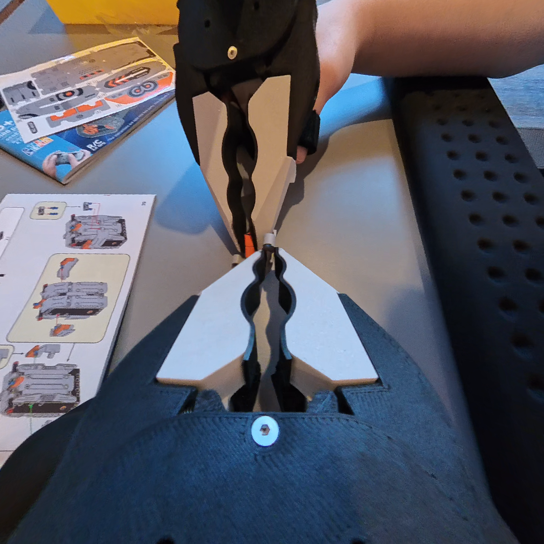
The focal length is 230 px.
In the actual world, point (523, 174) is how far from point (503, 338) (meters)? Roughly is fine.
0.14 meters
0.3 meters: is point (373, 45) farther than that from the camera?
Nope
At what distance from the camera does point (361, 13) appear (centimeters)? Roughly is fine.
17 centimeters
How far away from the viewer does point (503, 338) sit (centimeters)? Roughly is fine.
13 centimeters
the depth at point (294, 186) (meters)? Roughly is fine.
0.20 meters
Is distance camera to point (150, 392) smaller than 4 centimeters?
Nope
